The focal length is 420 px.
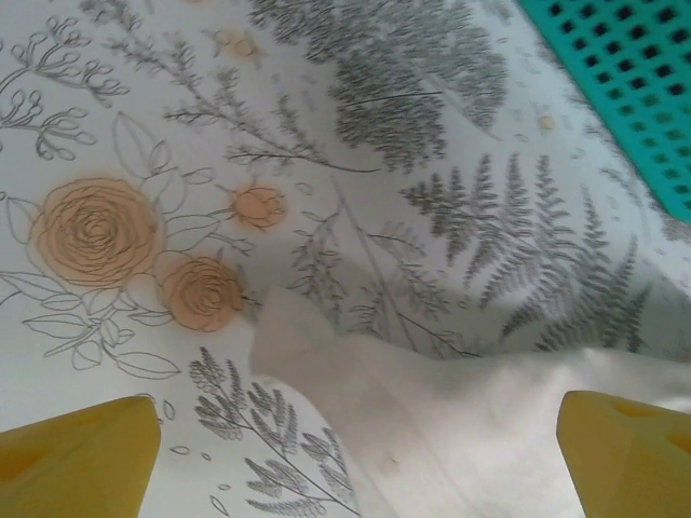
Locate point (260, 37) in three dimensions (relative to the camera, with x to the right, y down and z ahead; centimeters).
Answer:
(-3.7, -9.3, 17.5)

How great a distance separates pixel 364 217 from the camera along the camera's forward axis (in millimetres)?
180

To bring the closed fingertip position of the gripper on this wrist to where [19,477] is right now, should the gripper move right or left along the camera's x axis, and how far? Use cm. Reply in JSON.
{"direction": "left", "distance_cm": 5.0}

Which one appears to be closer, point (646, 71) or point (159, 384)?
point (159, 384)

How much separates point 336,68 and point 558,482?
0.626 feet

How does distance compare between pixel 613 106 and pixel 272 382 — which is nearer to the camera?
pixel 272 382

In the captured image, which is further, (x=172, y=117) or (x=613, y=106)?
(x=613, y=106)

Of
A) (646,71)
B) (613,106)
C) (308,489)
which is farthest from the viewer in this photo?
(613,106)

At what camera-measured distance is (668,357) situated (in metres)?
0.231

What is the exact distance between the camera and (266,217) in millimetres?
165

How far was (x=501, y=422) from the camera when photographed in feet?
0.465

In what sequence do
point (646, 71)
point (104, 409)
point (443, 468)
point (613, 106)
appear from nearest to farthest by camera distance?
1. point (104, 409)
2. point (443, 468)
3. point (646, 71)
4. point (613, 106)

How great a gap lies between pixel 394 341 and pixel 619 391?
9.7cm

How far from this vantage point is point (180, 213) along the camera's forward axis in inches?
6.08

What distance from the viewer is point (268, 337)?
0.144 meters

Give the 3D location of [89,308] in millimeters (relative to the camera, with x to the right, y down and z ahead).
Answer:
(-87, 16, 140)

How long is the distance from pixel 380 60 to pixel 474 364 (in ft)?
0.459

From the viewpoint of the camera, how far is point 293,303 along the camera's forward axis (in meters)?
0.158

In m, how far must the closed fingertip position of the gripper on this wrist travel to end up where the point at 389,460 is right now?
0.035

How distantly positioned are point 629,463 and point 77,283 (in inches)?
6.21

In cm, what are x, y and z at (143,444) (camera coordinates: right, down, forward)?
(-4.4, 3.9, 8.9)

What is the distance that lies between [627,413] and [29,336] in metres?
0.165

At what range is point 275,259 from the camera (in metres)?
0.164

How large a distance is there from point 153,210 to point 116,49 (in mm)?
63

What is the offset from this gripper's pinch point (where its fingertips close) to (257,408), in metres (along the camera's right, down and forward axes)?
(-0.035, 0.020, 0.060)

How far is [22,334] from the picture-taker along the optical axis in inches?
5.23

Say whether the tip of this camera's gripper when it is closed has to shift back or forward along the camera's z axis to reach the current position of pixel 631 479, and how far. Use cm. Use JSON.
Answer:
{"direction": "back", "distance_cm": 2.3}
